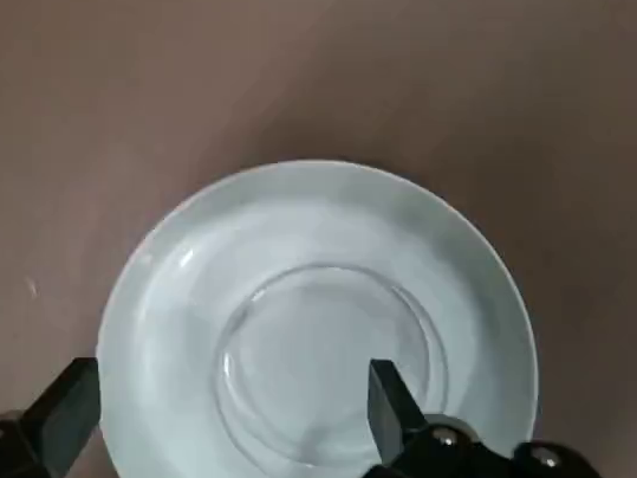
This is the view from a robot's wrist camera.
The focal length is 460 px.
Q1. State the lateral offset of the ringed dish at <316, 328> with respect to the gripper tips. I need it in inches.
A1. Approximately 1.3 in right.

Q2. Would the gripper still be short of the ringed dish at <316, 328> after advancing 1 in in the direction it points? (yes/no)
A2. Yes.

